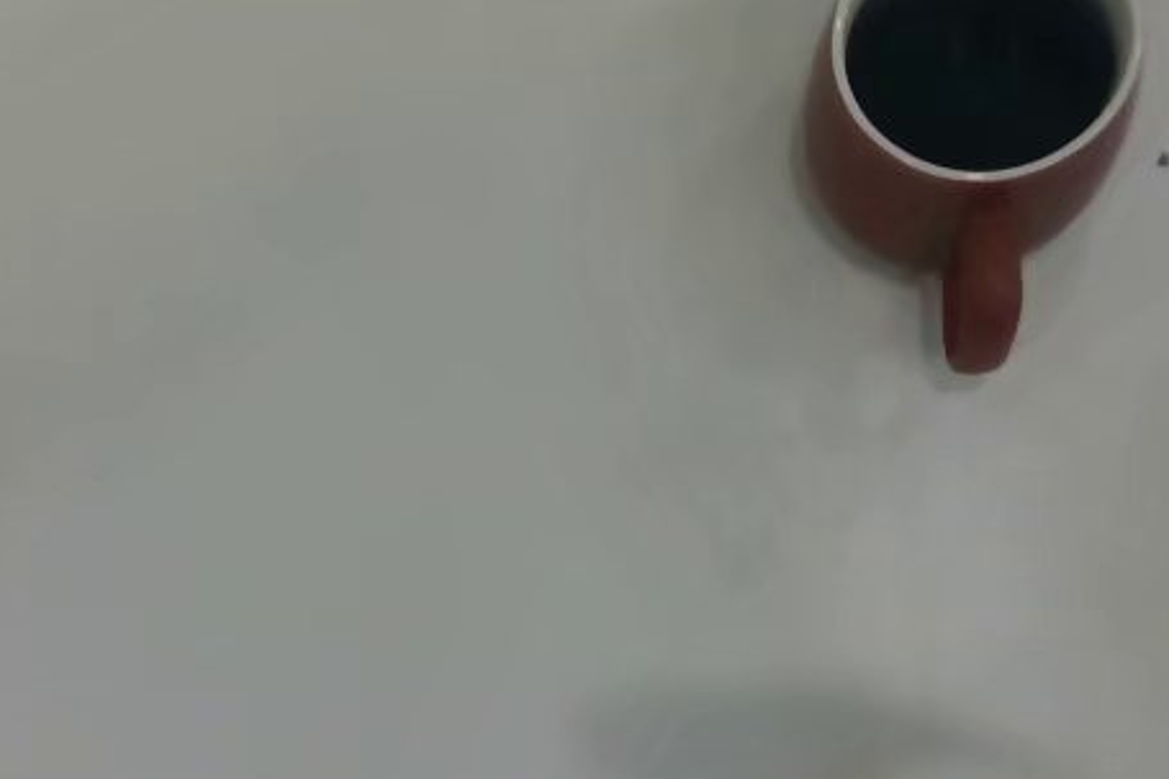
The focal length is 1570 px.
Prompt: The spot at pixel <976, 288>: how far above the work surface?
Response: 6.7 centimetres

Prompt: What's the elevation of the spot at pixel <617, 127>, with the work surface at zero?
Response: 0.0 centimetres

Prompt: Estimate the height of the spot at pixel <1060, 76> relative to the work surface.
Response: 4.9 centimetres

